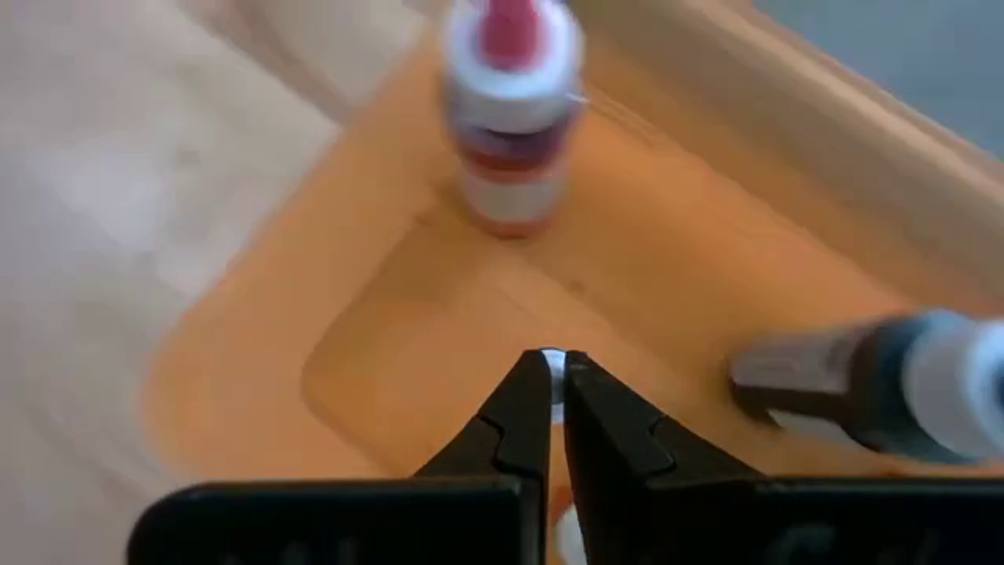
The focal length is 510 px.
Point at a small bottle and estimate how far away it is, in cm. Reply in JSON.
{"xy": [887, 385], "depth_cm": 10.9}
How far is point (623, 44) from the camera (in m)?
0.195
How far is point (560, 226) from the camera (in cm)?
19.5
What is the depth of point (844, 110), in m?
0.177
